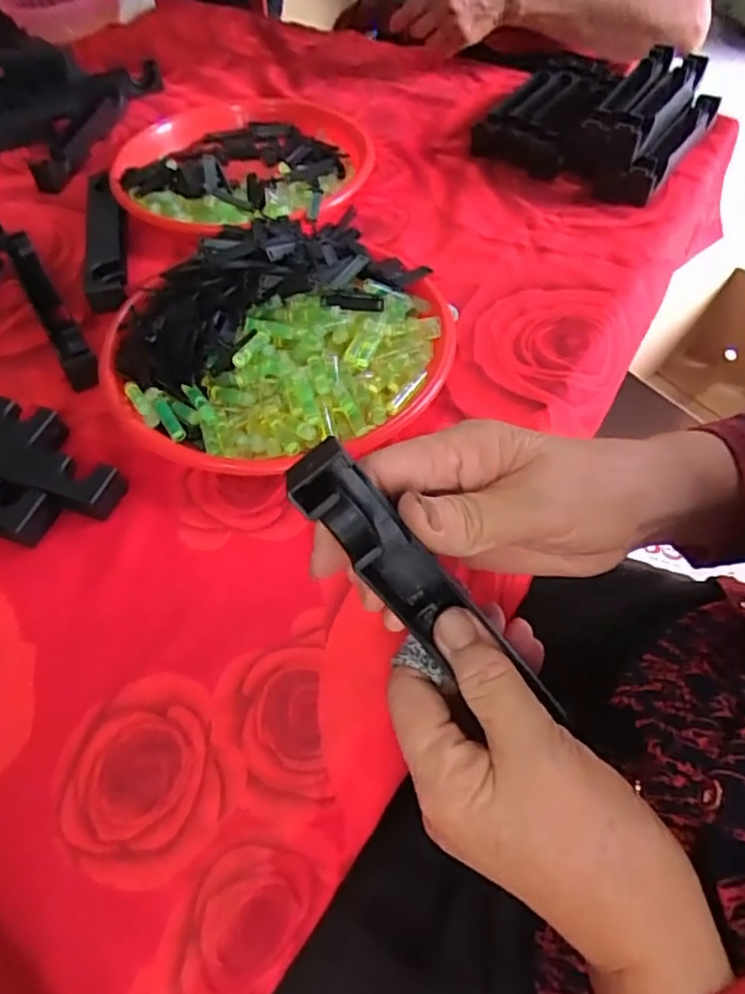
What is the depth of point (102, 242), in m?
0.553
